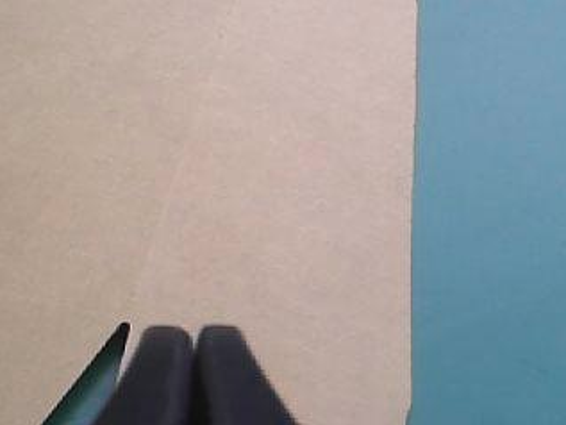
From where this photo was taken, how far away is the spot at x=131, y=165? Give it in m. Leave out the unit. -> 0.378
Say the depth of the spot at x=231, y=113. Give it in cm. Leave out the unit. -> 41.9
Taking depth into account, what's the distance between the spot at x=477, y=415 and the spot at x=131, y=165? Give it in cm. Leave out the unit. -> 16.9
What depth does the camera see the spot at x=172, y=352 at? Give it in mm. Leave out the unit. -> 109
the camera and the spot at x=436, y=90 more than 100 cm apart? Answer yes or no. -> No
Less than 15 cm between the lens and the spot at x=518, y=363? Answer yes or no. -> No
